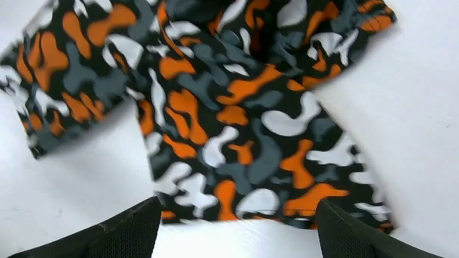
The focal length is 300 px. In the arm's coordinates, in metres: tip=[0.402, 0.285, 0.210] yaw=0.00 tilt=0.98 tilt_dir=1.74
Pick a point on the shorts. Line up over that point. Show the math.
Shorts: pixel (227, 101)
Spot straight below the gripper: (283, 199)
Offset right in the image ~ -0.052 m
Offset up in the image ~ 0.100 m
Image right, in the arm's axes = (cos(yaw), sin(yaw)) = (cos(0.00), sin(0.00)) = (1.000, 0.000)
Image up, in the arm's axes = (-sin(yaw), cos(yaw)) = (0.000, 1.000)
Move = offset right * image right + offset up * image up = -0.052 * (1.000, 0.000) + 0.100 * (0.000, 1.000) = (-0.052, 0.100) m
Target = tip + move = (0.402, 0.285) + (-0.052, 0.100) = (0.350, 0.385) m
Length of the move = sqrt((-0.052)**2 + 0.100**2) = 0.113 m
Lined up to begin with (within 0.02 m)? 0.113 >= 0.02, so no
